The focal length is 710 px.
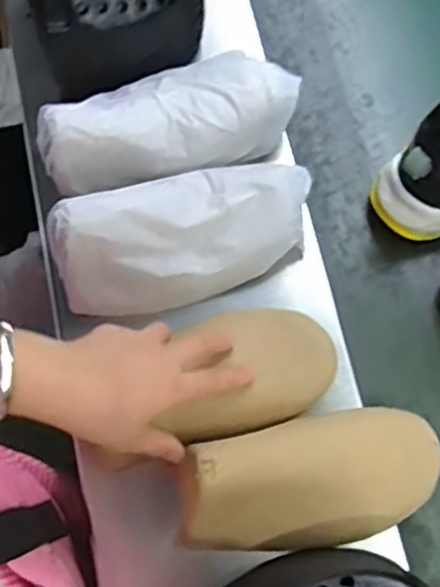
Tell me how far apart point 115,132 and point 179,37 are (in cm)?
13.3

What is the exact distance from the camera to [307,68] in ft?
2.320

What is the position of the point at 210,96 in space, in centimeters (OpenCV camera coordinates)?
(-0.8, -16.4, 59.8)

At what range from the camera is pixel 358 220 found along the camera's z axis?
65.5 centimetres

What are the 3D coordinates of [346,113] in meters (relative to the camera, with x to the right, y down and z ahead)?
(0.124, -0.174, 0.695)

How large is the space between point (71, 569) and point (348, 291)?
0.328 metres

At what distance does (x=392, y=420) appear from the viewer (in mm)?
527

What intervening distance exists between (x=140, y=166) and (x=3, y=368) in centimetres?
25.5

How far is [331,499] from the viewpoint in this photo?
51.5 cm

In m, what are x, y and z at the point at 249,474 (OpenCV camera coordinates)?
(0.021, 0.127, 0.491)

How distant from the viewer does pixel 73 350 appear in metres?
0.432

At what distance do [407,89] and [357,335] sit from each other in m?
0.258

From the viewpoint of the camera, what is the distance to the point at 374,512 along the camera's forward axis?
0.522 meters

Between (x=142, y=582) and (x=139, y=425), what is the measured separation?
0.195 metres

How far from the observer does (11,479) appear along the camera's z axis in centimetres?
52.7

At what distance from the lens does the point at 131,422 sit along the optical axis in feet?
1.444

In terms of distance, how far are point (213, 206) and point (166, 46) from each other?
170mm

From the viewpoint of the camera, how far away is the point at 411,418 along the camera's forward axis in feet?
1.751
